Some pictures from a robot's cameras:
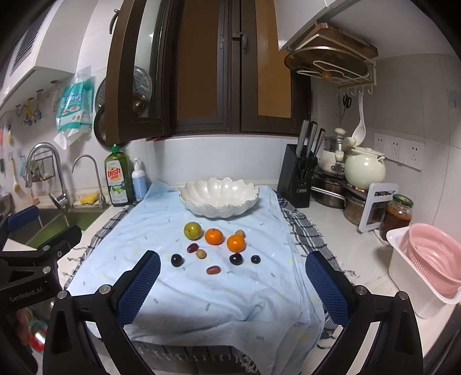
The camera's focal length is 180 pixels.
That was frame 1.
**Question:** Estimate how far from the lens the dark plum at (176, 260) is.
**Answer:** 35.3 centimetres

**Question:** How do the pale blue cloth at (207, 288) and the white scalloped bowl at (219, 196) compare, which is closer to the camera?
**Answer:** the pale blue cloth

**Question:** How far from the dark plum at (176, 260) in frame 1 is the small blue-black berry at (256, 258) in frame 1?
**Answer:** 17.2 centimetres

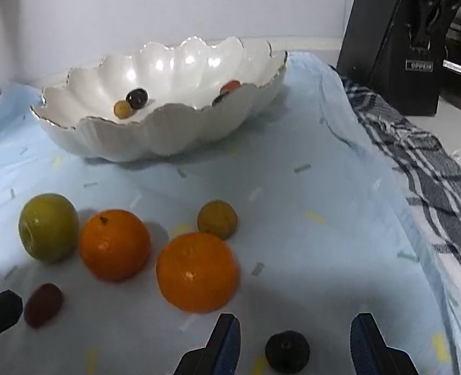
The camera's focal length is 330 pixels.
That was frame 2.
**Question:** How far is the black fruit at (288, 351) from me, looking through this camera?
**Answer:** 13.7 centimetres

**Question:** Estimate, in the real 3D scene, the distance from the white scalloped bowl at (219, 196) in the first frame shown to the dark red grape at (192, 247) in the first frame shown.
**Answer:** 33.0 centimetres

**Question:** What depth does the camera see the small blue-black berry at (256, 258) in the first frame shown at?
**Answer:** 37.1 centimetres

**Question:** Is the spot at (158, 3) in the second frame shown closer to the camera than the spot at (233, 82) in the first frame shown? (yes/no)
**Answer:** yes

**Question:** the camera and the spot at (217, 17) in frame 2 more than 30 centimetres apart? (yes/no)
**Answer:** yes

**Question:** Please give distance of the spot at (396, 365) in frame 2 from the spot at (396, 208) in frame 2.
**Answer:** 15.6 centimetres

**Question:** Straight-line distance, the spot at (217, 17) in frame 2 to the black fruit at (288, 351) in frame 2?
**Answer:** 46.0 centimetres

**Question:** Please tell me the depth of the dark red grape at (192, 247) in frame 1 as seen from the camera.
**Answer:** 40.6 centimetres

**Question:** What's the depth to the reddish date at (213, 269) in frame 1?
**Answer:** 33.9 centimetres

